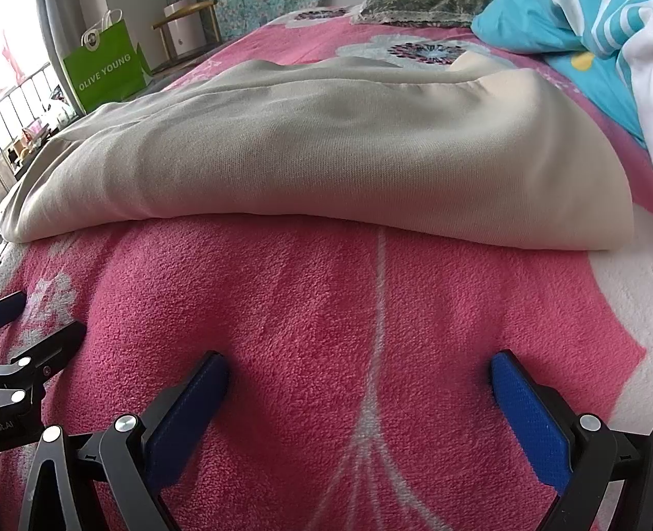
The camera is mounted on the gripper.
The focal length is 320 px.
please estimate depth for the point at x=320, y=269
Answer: Approximately 13.6 centimeters.
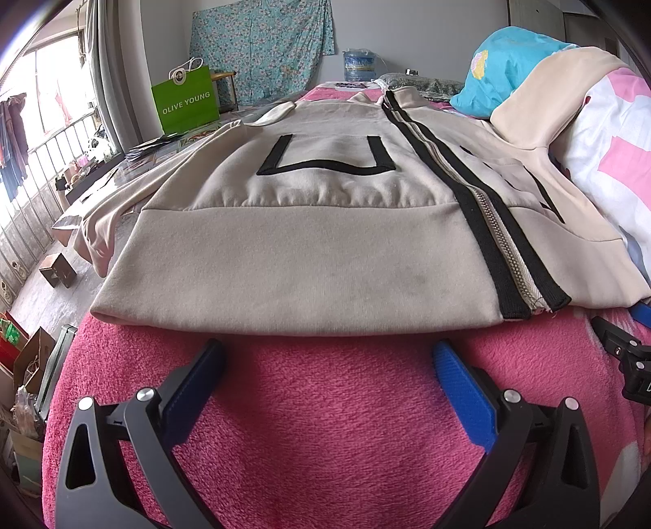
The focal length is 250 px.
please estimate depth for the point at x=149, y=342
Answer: Approximately 12.0 centimeters.
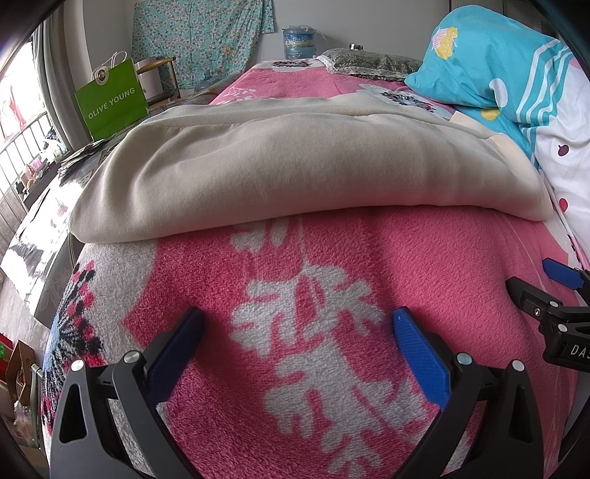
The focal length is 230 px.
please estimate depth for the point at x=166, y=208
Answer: Approximately 10.5 centimeters.
